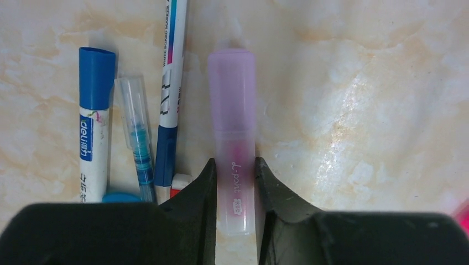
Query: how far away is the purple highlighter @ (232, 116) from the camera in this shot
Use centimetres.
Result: 12.3 cm.
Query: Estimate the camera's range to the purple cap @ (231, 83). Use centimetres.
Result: 11.6 cm.
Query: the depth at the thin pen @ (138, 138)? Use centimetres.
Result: 14.0 cm.
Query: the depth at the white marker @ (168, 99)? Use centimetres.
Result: 12.9 cm.
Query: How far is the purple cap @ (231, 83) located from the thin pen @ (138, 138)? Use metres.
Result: 0.066 m.
